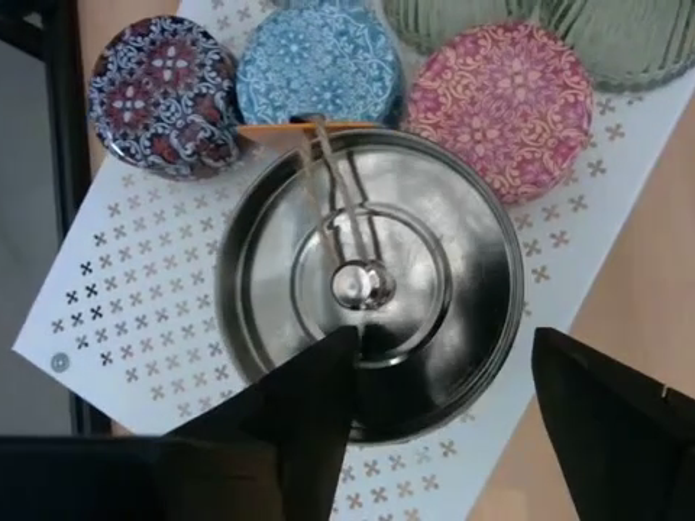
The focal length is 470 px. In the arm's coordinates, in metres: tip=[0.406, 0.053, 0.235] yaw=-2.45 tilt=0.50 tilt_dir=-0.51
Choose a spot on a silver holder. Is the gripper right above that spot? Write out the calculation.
Silver holder: pixel (367, 275)
Going straight down, the gripper lands at: (445, 346)
Gap right in the picture ≈ -0.016 m
Gap up in the picture ≈ 0.016 m
Picture right, in the arm's axes = (cos(yaw), sin(yaw)) = (cos(-2.45), sin(-2.45)) = (-0.770, -0.638)
Picture up, in the arm's axes = (-sin(yaw), cos(yaw)) = (0.638, -0.770)
Move = gap right × picture right + gap up × picture up = -0.016 × (-0.770, -0.638) + 0.016 × (0.638, -0.770) = (0.023, -0.002) m
Target = tip + move = (0.406, 0.053) + (0.023, -0.002) = (0.429, 0.051) m
Distance to move = √(0.023² + (-0.002)²) = 0.023 m
Lined up (within 0.02 m)? 0.023 ≥ 0.02, so no
